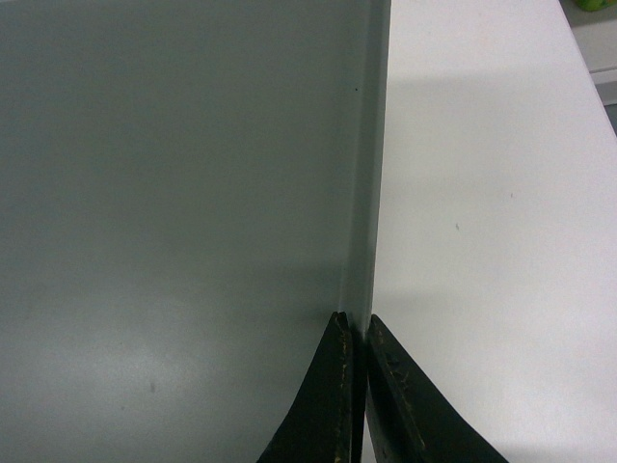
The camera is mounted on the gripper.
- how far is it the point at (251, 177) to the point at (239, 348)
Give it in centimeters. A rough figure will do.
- Close to 5 centimeters.
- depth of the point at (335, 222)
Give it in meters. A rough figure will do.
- The camera is 0.12 meters from the point at (335, 222).
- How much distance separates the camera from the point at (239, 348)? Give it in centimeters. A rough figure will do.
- Close to 11 centimeters.
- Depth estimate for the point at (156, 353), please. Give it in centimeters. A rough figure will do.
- About 11 centimeters from the camera.
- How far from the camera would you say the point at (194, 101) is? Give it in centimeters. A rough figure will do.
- The camera is 14 centimeters from the point at (194, 101).
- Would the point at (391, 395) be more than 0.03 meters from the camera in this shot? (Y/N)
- Y
